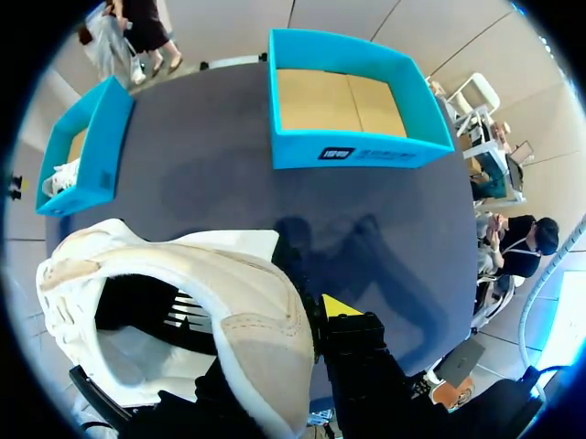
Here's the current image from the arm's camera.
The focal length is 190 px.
the point at [272, 71] camera distance ... 23.2 cm
the point at [424, 326] → the point at [402, 264] length ... 22.6 cm
est. distance the point at [378, 310] to the point at [444, 284] ... 24.7 cm
more distant: the point at [255, 115] or the point at [424, 326] ... the point at [424, 326]
lens-to-point at [402, 264] distance ... 41.2 cm
straight-line distance the point at [410, 116] to the point at [272, 71] ... 37.8 cm
